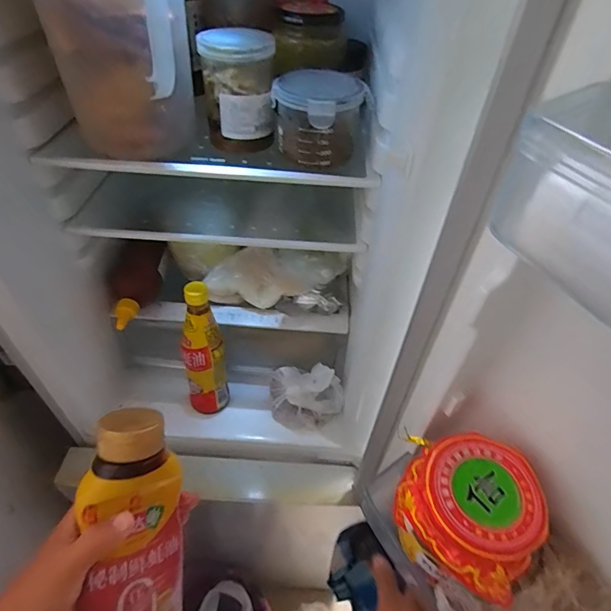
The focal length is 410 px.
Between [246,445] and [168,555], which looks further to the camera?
[246,445]

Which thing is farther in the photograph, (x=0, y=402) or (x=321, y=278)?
(x=0, y=402)

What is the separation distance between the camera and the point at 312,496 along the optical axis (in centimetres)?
69.6

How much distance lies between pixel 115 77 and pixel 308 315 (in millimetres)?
419

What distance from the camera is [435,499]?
283 mm

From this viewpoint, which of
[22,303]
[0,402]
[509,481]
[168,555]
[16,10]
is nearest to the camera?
[509,481]

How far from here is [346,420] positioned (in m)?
0.711

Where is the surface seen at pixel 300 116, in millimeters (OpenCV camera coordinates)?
(-5, -208, 452)

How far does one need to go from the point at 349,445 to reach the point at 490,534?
446 millimetres

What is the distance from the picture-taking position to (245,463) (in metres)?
0.726

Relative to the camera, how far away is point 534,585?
29.1 cm

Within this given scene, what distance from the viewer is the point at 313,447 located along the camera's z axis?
0.715 metres

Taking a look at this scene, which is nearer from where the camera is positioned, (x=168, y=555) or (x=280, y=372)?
(x=168, y=555)

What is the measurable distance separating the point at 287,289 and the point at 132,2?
412 millimetres

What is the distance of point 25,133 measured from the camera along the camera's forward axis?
0.462 metres

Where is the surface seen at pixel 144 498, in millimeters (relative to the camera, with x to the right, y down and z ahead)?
(-133, 160, 341)

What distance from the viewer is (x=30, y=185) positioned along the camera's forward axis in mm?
500

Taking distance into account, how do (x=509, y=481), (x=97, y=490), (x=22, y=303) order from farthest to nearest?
(x=22, y=303) > (x=97, y=490) > (x=509, y=481)

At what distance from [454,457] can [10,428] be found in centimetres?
76.5

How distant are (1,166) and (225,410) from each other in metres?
0.482

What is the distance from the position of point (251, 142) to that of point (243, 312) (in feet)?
0.960

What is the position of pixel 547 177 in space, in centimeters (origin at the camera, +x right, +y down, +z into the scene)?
(8.4, -4.5, 14.4)

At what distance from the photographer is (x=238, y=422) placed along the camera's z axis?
0.728 meters
